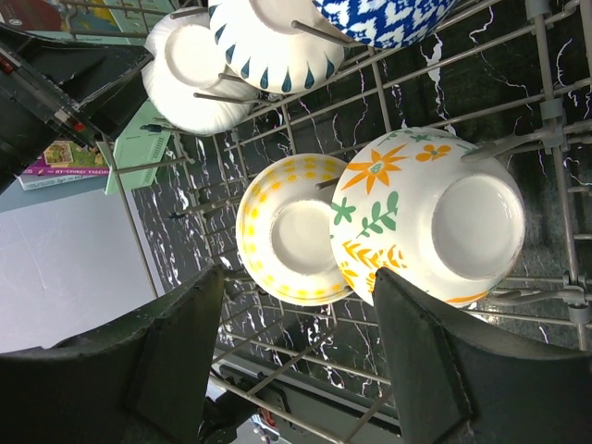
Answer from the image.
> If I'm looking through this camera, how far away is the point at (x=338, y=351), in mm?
472mm.
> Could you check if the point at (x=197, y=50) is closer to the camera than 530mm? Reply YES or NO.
YES.
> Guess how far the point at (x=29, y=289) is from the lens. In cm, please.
69.3cm.
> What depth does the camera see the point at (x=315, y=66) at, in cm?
25.6cm.
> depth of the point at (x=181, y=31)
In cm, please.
31.0cm.
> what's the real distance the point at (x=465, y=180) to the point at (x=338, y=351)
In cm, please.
35.2cm.
